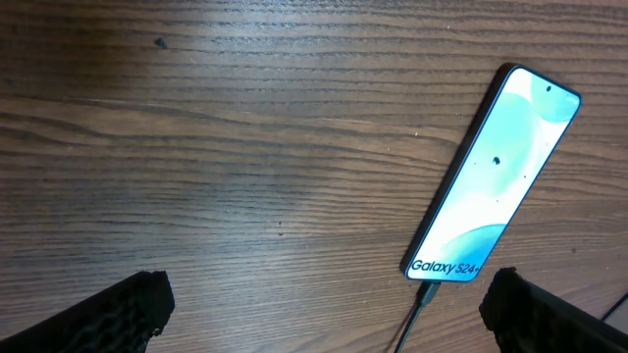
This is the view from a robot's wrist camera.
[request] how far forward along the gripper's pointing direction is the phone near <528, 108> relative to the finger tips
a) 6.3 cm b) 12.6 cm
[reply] b
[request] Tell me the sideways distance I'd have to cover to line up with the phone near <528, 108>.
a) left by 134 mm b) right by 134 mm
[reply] b
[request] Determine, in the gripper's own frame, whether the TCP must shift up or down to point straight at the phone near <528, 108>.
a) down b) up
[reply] b
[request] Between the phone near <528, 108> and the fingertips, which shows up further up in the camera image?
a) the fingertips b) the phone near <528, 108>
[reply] b
